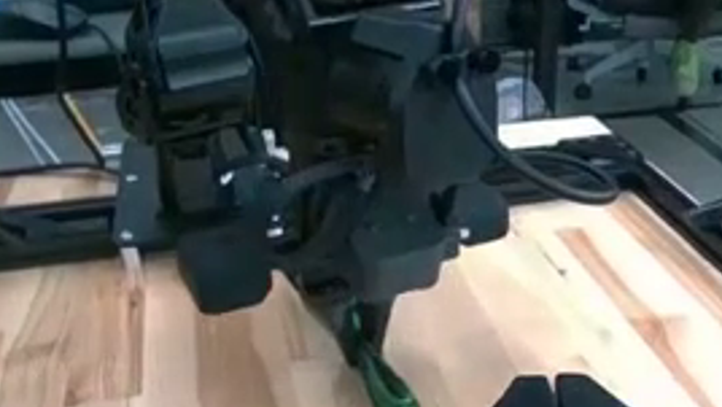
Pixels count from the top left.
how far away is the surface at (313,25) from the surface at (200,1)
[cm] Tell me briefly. Best guess: 13.0 cm.
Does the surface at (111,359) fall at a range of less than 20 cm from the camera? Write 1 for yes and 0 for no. 0
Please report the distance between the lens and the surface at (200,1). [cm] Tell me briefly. Looks like 51.3 cm.
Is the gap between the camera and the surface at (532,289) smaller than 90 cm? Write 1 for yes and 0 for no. 1
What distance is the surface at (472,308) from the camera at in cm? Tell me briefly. 58.6 cm.
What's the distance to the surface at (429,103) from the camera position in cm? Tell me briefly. Close to 40.1 cm.
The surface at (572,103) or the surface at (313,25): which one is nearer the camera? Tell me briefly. Looks like the surface at (313,25).
